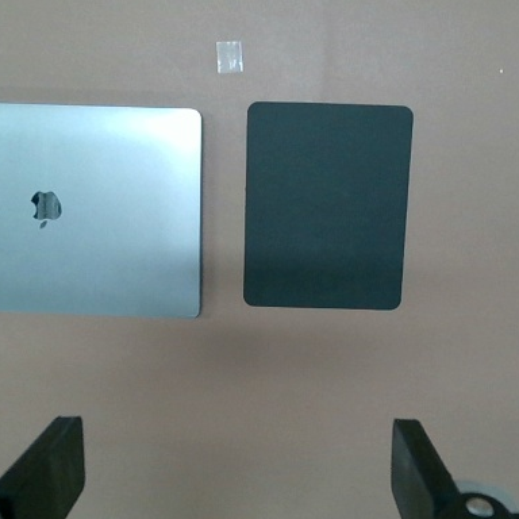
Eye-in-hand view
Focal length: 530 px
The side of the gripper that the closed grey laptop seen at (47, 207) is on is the left.
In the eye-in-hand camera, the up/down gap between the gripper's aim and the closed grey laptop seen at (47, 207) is 56 mm up.
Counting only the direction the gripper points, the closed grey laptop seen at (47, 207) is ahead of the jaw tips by 364 mm.
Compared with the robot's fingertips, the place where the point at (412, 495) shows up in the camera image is lower.
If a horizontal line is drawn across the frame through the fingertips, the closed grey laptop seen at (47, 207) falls above it.
